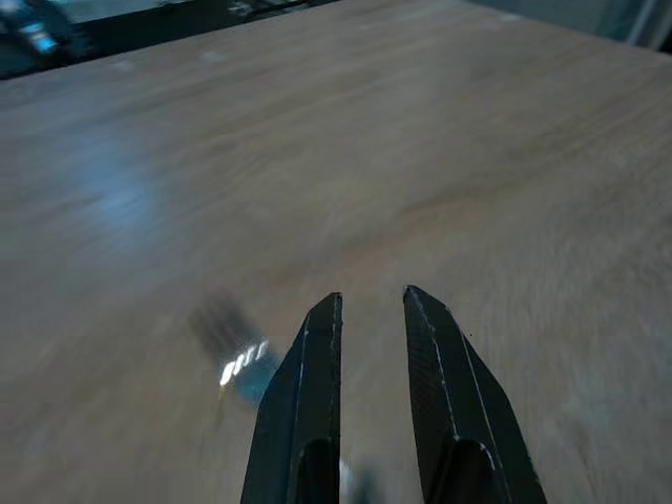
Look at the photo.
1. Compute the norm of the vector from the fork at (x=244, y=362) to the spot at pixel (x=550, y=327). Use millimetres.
150mm
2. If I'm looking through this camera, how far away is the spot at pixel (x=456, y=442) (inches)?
2.6in
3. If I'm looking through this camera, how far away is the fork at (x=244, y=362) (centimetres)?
19.6cm
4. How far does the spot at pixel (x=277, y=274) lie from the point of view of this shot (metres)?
0.238m
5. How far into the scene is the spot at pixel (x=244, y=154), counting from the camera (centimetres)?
32.6cm
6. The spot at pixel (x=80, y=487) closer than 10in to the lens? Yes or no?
yes
